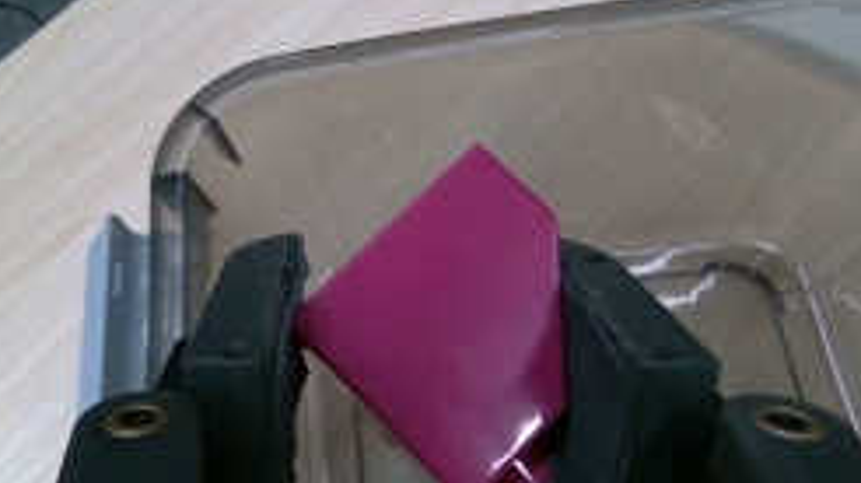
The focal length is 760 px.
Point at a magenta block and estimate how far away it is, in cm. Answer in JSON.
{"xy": [428, 323], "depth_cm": 9.6}
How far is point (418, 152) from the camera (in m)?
0.248
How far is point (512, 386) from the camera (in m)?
0.093
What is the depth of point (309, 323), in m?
0.097
